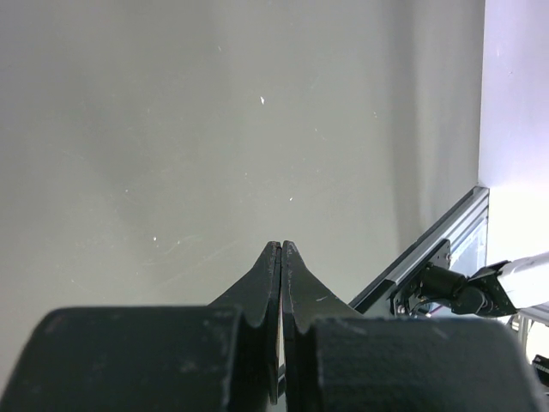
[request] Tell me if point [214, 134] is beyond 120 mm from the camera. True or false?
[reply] True.
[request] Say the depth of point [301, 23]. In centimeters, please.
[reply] 32.2
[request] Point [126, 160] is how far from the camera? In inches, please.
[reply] 9.6
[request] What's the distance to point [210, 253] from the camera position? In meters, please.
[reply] 0.307
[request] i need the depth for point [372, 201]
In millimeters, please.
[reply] 464
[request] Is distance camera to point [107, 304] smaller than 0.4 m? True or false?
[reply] True.
